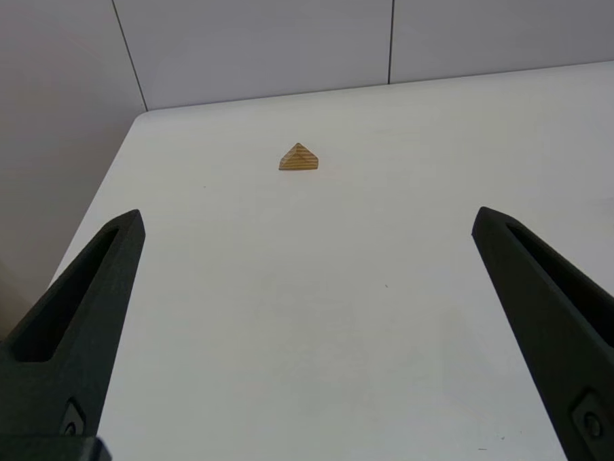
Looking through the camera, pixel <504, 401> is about 0.305 meters away.
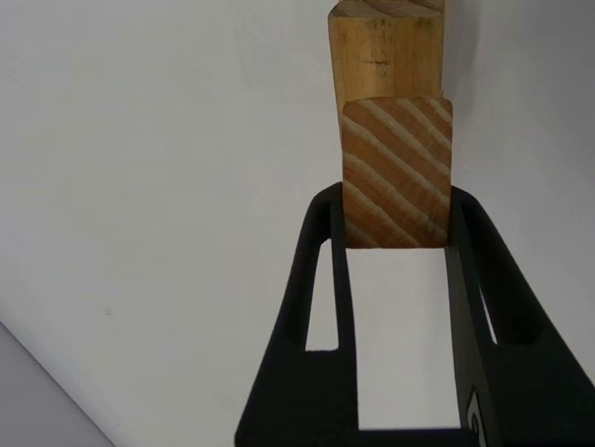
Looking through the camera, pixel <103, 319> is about 0.415 meters away.
